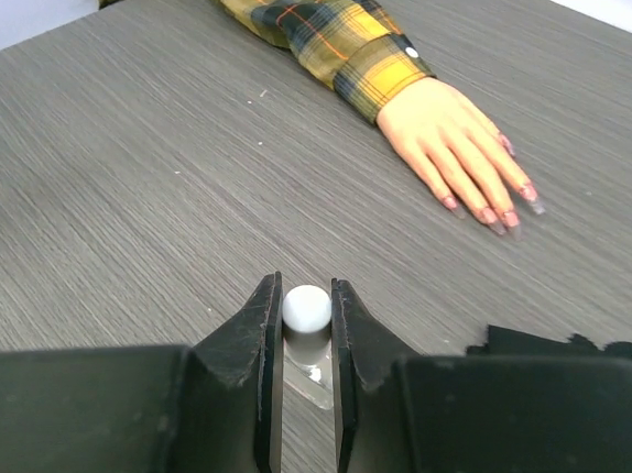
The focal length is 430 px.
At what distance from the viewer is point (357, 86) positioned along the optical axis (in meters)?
0.369

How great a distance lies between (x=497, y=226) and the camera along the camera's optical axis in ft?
1.030

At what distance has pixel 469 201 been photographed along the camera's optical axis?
1.045 ft

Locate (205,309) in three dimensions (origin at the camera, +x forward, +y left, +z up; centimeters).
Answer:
(27.9, 7.2, -4.7)

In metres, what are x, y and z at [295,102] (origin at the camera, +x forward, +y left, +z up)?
(0.396, 0.019, 0.122)

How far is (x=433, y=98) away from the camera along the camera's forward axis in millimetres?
350

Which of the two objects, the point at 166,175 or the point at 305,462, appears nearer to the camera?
the point at 305,462

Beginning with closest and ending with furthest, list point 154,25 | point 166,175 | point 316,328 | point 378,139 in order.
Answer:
point 316,328
point 166,175
point 378,139
point 154,25

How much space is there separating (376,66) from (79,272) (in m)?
0.280

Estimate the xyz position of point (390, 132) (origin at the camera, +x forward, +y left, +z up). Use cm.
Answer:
(35.1, -6.0, 8.5)

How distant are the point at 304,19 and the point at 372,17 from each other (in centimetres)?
6.3

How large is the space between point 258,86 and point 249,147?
8.3 centimetres

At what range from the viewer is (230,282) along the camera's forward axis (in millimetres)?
290

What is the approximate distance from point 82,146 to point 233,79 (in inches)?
5.89

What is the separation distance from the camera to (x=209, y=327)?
0.271 metres

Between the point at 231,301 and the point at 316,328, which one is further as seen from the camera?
the point at 231,301

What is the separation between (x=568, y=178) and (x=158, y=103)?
0.361 m

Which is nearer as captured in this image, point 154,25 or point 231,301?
point 231,301

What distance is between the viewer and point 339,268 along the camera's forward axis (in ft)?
0.976

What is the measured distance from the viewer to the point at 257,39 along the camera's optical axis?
17.88 inches

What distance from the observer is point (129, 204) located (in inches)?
12.87

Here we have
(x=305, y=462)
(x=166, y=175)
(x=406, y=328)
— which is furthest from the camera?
(x=166, y=175)
